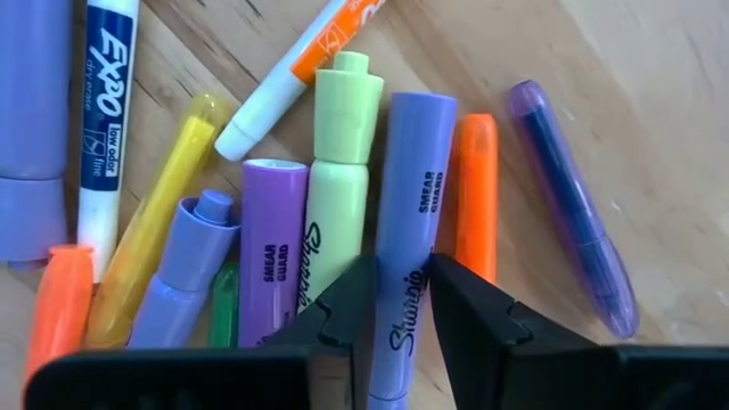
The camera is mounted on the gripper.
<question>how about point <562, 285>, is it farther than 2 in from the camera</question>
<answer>Yes.</answer>
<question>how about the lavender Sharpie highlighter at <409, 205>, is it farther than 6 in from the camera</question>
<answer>No.</answer>
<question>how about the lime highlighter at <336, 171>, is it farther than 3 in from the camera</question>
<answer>Yes.</answer>
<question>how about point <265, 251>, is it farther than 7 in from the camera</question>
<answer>No.</answer>
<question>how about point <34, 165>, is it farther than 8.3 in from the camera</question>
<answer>No.</answer>
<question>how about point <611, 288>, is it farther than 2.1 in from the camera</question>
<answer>Yes.</answer>
